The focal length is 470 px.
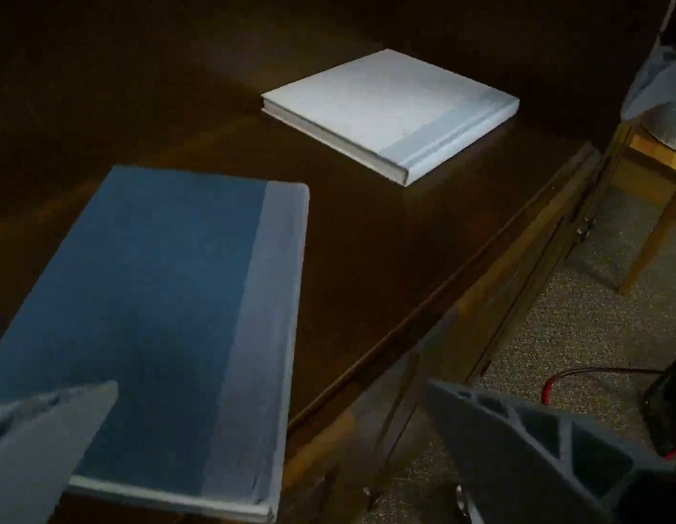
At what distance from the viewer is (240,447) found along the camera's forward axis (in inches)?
8.23

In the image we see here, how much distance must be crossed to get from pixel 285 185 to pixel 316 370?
151mm

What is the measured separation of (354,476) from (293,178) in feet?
0.903

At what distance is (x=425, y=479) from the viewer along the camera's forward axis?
1003mm

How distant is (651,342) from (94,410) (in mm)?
1638

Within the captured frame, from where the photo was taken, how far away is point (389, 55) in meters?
0.616

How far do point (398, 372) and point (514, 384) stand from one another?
1025 millimetres

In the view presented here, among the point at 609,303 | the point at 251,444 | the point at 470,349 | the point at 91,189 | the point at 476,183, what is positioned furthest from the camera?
the point at 609,303

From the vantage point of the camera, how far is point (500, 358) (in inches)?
49.69

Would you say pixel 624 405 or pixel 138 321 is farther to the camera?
pixel 624 405

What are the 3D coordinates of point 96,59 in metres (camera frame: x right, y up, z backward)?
(-0.187, 0.162, -0.331)

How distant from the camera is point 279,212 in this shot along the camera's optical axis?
335mm

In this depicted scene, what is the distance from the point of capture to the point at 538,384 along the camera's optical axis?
1220 millimetres

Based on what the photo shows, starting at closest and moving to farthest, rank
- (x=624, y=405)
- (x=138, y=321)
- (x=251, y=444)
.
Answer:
(x=251, y=444)
(x=138, y=321)
(x=624, y=405)

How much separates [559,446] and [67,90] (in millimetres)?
386

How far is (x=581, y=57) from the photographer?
1.754 ft

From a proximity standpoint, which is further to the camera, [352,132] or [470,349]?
[470,349]

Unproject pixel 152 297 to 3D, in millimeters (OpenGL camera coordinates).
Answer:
(-108, -21, -261)

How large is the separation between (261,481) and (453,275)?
21.7 cm

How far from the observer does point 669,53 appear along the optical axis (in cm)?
28.5

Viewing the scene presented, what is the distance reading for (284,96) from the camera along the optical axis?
1.635ft

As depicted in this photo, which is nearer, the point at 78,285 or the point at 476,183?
the point at 78,285

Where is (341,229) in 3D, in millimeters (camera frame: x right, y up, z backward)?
(5, 26, -378)
